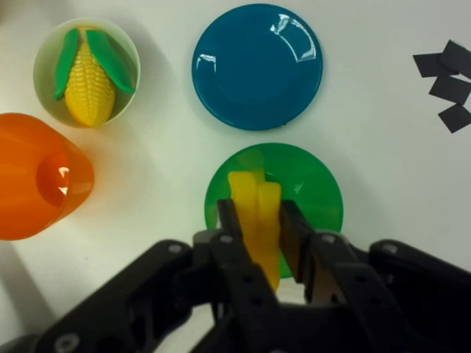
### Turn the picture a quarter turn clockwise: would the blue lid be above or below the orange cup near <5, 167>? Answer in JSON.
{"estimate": "below"}

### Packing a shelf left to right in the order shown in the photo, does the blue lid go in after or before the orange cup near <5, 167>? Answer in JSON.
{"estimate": "after"}

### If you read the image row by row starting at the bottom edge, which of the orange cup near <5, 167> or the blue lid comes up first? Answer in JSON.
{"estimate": "the orange cup"}

